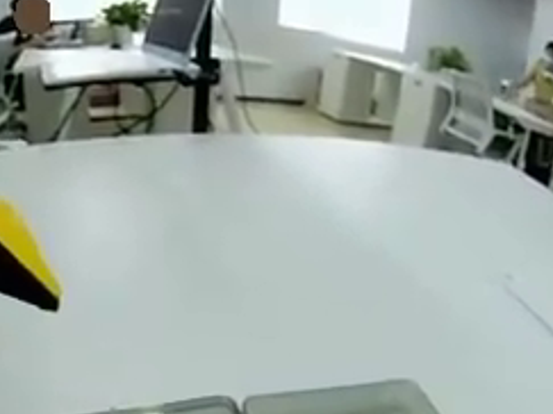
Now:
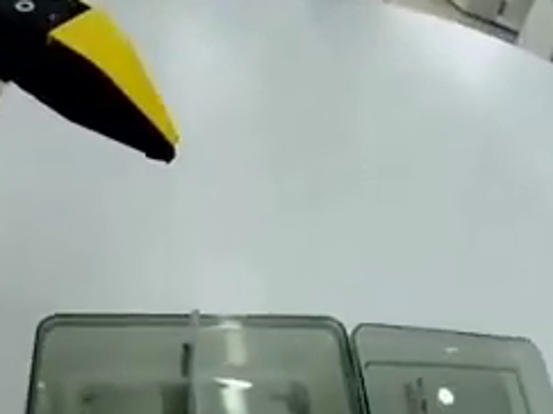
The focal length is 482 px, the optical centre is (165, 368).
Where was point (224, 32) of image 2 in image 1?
[116, 188]
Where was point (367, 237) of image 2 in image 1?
[255, 339]
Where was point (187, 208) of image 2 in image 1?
[100, 341]
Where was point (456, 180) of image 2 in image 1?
[330, 276]
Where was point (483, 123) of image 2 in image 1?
[352, 221]
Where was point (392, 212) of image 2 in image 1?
[275, 315]
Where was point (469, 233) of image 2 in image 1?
[347, 316]
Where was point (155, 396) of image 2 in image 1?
out of view
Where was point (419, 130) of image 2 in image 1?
[293, 242]
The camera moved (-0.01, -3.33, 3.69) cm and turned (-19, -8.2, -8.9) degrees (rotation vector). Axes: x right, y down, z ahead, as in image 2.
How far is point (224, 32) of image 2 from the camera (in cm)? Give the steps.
Match in image 1: (116, 188)
Lens distortion: too large to triangulate
Depth ≈ 39.1 cm
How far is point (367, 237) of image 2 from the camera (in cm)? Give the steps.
Match in image 1: (255, 339)
Lens distortion: too large to triangulate
Depth ≈ 25.5 cm
